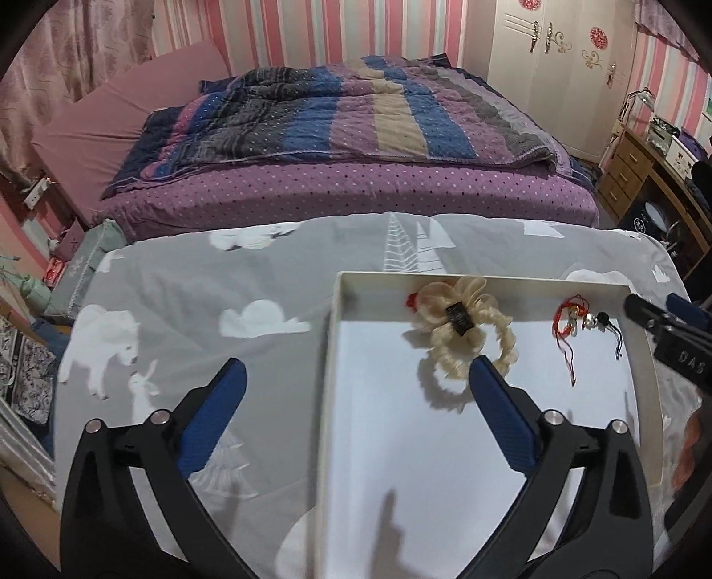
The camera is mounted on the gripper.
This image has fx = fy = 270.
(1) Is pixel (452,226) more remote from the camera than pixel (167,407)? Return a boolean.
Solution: true
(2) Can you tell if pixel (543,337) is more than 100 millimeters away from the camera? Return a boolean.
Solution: true
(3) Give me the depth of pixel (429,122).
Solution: 891 millimeters
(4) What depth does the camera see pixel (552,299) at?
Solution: 215 millimeters
